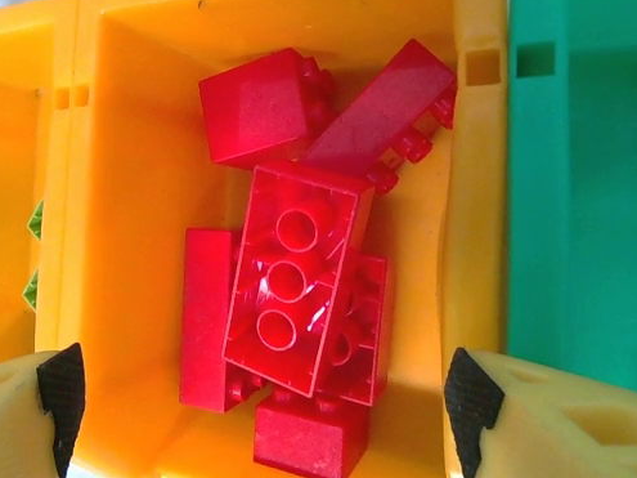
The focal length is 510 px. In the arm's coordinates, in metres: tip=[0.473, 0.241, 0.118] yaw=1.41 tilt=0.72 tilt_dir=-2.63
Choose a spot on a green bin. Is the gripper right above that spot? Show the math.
Green bin: at (596, 128)
Going straight down, the gripper lands at: (382, 312)
Gap right in the picture: about 0.065 m
Gap up in the picture: about 0.058 m
Picture right, in the arm's axes = (cos(yaw), sin(yaw)) = (cos(1.41), sin(1.41)) = (0.160, 0.987)
Picture up, in the arm's axes = (-sin(yaw), cos(yaw)) = (-0.987, 0.160)
Move = gap right * picture right + gap up * picture up = 0.065 * (0.160, 0.987) + 0.058 * (-0.987, 0.160) = (-0.047, 0.073) m
Target = tip + move = (0.473, 0.241) + (-0.047, 0.073) = (0.426, 0.314) m
Distance to move = sqrt((-0.047)^2 + 0.073^2) = 0.087 m
Lined up (within 0.02 m)? 0.087 >= 0.02, so no
